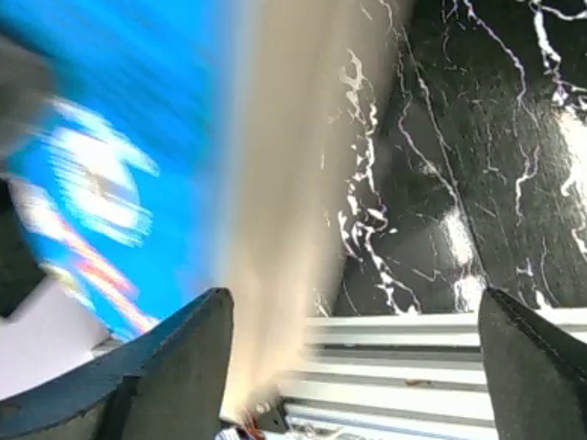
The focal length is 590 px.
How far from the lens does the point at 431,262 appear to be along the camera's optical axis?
1.258ft

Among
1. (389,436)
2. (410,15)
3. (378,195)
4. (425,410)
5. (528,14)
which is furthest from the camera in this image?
(389,436)

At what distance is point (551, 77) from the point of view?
285 millimetres

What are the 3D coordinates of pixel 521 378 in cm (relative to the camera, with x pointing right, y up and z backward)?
(4.3, -3.0, -10.9)

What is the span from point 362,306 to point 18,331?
0.574m

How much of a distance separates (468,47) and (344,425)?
351 mm

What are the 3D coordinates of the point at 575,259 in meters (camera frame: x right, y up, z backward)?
(0.155, -0.022, -0.311)

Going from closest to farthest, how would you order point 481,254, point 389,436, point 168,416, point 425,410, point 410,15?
point 168,416 < point 410,15 < point 481,254 < point 425,410 < point 389,436

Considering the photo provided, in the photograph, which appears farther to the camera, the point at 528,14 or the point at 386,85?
the point at 386,85

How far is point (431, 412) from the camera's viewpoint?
0.438m

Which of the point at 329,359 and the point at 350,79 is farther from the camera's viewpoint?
the point at 329,359

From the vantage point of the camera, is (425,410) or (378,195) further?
(425,410)

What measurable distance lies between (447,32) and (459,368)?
22.6 centimetres

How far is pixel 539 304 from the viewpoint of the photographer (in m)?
0.338

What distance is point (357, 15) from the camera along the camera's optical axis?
1.157 feet

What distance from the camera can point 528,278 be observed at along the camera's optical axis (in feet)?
1.105

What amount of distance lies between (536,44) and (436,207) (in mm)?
118

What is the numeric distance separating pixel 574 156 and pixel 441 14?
104mm

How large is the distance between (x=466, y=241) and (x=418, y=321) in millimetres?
83

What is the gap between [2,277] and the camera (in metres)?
0.347

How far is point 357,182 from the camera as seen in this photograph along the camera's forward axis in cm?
40.3

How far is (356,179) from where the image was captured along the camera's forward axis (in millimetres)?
402

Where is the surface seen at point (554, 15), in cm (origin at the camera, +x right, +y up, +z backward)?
(12.5, 9.8, -27.3)
